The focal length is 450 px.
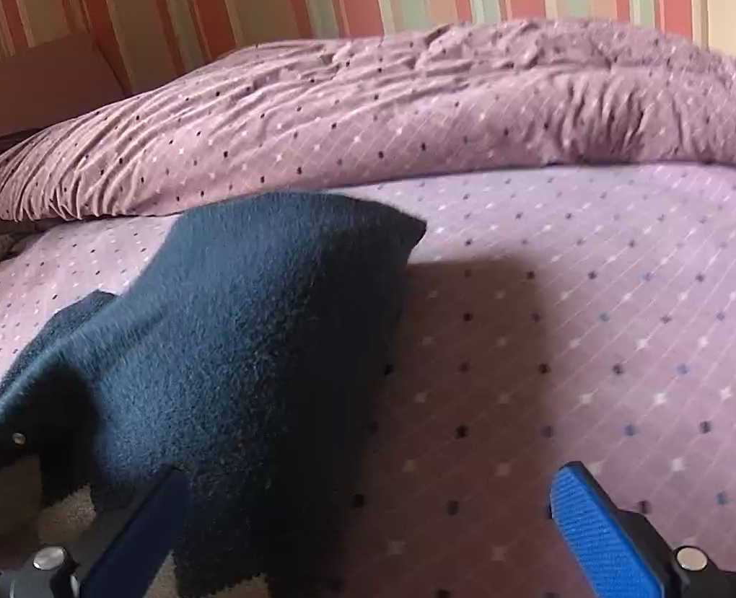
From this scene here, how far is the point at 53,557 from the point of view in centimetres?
5.8

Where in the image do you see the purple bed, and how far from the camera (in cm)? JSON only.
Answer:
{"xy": [655, 330], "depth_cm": 27.3}

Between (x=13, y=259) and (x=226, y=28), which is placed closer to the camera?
(x=13, y=259)

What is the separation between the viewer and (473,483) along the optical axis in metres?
0.219

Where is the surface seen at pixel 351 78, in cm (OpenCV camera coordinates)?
(-2.3, -32.4, 59.9)

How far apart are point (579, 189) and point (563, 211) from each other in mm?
67

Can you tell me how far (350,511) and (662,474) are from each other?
0.175m

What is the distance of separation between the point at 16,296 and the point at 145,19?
4.491ft

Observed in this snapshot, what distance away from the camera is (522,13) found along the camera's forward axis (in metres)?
1.138

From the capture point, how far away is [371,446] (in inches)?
9.83

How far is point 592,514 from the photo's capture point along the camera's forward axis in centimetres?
8.4

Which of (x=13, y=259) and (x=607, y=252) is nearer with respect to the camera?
(x=607, y=252)

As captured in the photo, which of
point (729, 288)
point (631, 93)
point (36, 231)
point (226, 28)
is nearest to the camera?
point (729, 288)

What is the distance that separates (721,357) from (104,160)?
2.761ft

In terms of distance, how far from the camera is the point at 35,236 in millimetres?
769

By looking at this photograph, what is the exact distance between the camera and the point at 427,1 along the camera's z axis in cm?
118.3

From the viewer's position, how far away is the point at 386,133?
52.7cm

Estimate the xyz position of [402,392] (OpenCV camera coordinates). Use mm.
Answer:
(22, 59, 279)
